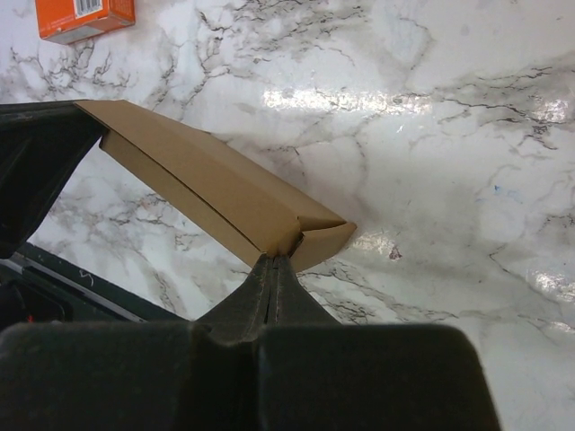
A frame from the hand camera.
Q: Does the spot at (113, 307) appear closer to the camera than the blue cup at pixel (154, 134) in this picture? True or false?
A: There isn't a blue cup in this view.
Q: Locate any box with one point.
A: (207, 180)
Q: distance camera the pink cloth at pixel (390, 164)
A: I don't see a pink cloth.
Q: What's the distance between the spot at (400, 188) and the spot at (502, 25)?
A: roughly 3.6 inches
